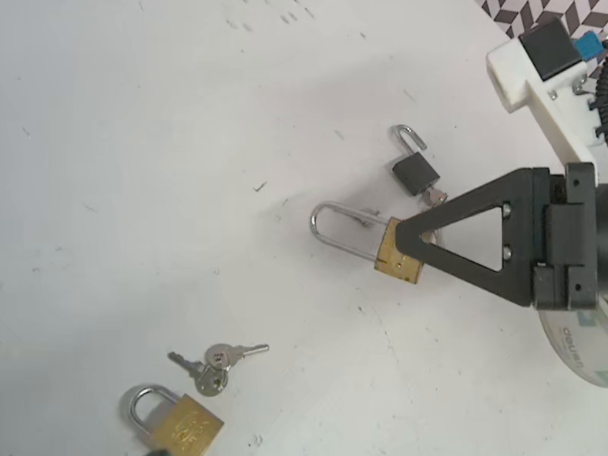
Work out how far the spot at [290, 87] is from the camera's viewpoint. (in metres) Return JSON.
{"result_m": 0.426}
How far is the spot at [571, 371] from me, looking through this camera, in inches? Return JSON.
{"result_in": 14.2}
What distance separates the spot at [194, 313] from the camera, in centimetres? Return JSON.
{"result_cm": 31.2}
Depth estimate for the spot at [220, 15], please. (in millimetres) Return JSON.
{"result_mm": 445}
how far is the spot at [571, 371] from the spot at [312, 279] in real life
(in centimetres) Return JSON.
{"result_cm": 20.3}
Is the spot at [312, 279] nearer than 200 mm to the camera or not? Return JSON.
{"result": false}
